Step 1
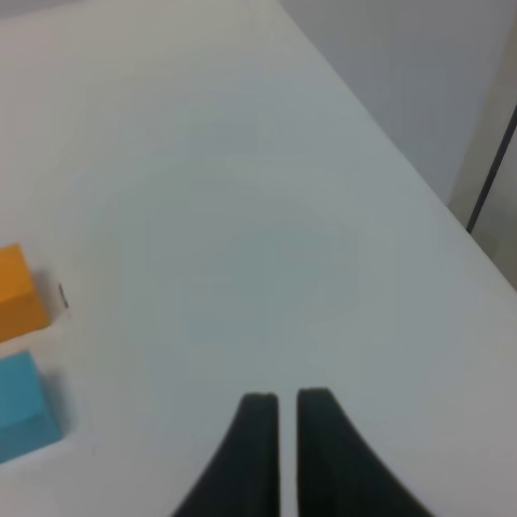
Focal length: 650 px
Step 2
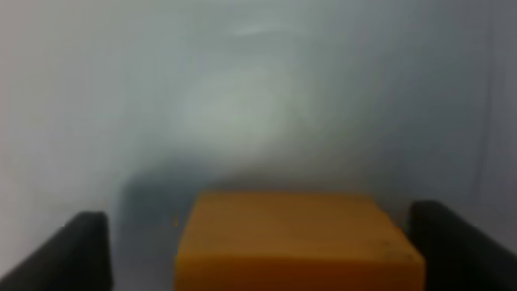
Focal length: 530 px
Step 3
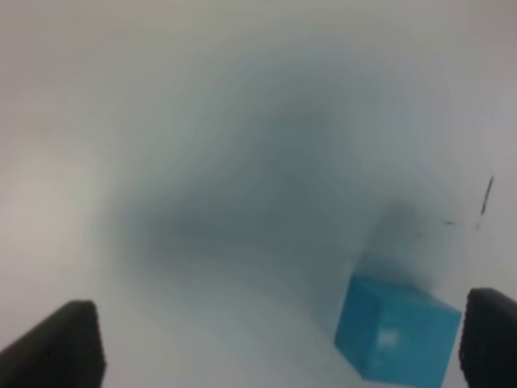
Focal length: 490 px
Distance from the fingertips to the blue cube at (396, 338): 114 millimetres.
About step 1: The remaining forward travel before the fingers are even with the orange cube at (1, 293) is 250 millimetres.
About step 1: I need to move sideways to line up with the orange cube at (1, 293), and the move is 153 millimetres left.
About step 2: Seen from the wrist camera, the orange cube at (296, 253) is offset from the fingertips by 6 millimetres right.
